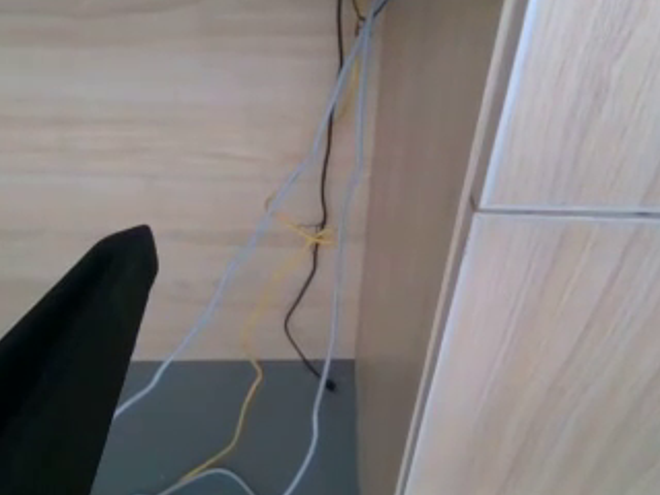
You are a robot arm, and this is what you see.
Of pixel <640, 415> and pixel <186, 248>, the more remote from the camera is pixel <186, 248>.
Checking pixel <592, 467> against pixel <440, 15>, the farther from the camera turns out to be pixel <592, 467>.
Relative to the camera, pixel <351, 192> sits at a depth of ninety-five centimetres.
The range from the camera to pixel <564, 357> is forty-seven centimetres.
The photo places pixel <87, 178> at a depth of ninety-seven centimetres.
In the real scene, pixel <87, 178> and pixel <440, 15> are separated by sixty-eight centimetres, point to point.
